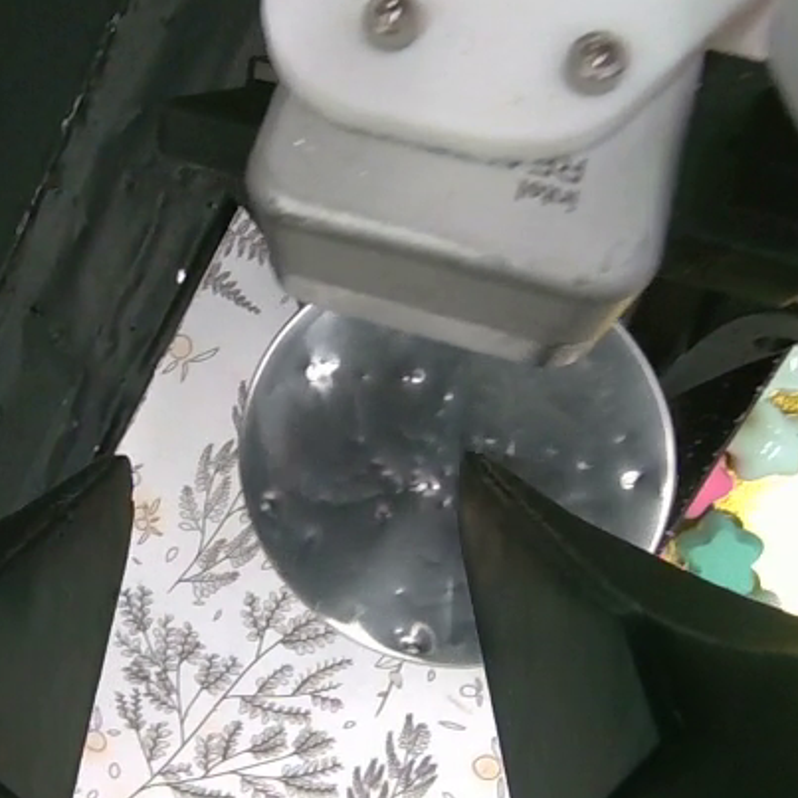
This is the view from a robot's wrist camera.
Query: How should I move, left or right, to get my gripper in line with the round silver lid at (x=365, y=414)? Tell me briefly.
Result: To reach the round silver lid at (x=365, y=414), the hand has to go right.
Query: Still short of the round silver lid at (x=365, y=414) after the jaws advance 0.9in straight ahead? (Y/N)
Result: N.
